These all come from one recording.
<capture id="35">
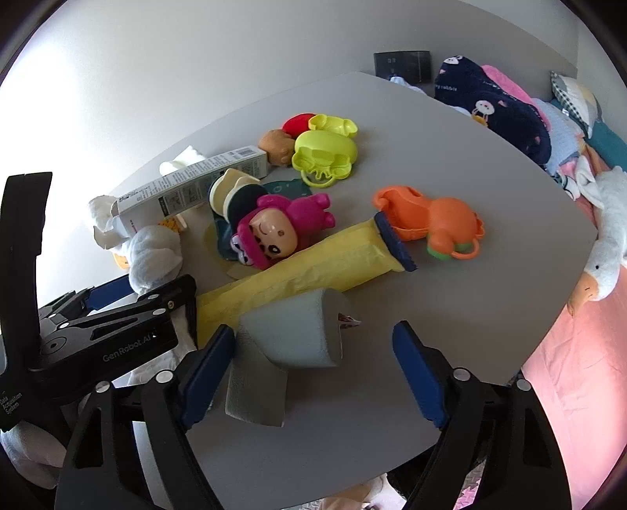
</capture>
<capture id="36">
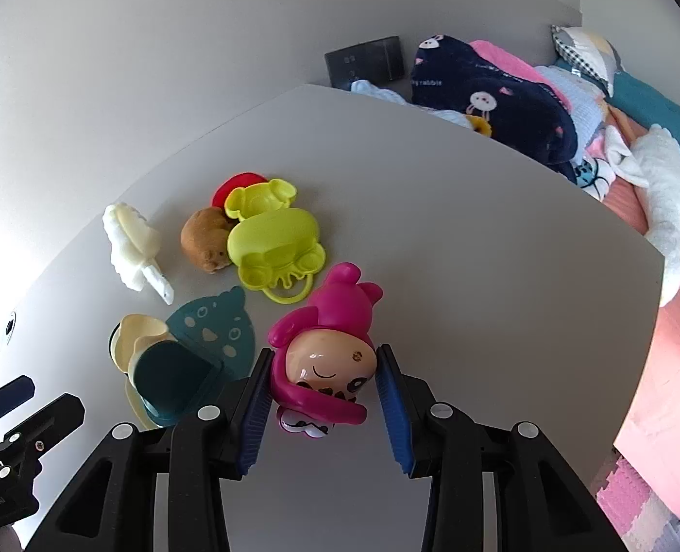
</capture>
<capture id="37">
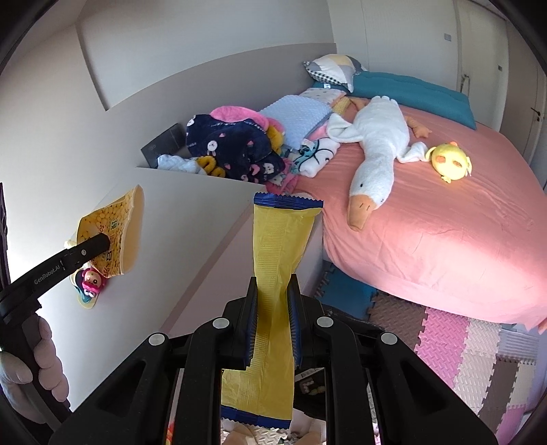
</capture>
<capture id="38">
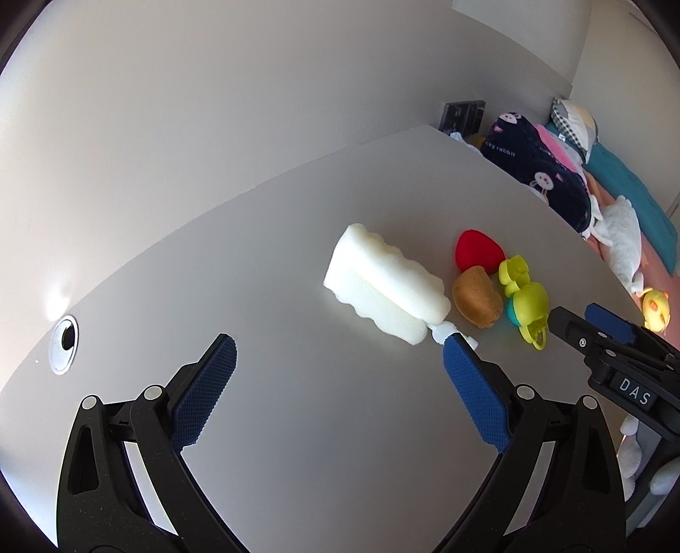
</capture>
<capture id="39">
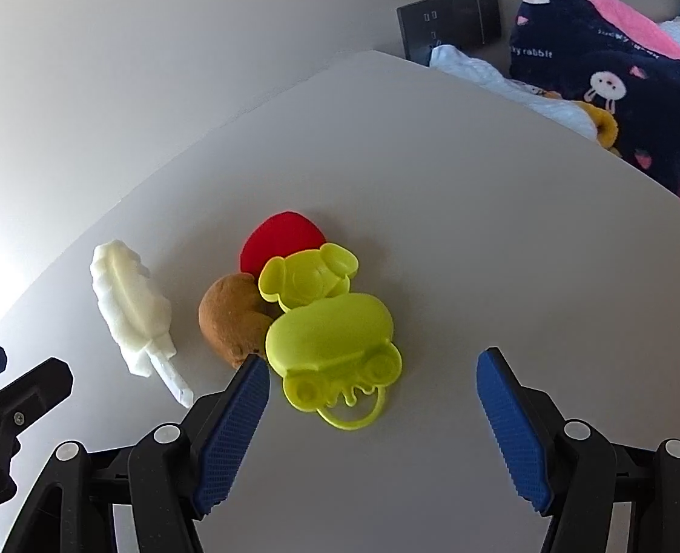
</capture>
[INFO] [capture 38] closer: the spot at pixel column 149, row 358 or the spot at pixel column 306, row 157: The spot at pixel column 149, row 358
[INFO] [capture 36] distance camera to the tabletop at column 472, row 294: 152 millimeters
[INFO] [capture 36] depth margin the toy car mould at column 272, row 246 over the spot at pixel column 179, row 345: 37 millimeters
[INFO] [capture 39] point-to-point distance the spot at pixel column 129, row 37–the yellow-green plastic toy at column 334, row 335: 296 millimeters
